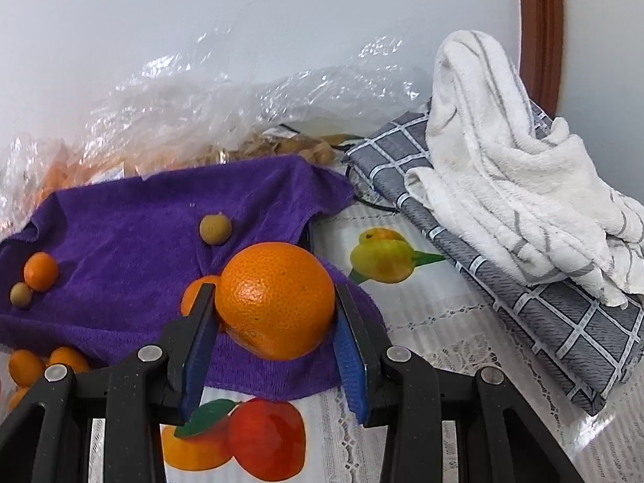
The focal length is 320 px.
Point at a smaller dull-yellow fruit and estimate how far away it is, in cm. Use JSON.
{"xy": [216, 229], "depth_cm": 26.4}
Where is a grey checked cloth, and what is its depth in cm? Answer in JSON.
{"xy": [539, 311], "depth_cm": 13.7}
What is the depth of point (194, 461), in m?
0.132
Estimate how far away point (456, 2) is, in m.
0.325
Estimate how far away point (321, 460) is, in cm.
12.6
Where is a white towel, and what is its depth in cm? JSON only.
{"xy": [527, 200], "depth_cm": 16.8}
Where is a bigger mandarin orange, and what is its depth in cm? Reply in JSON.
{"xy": [274, 292], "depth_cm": 9.5}
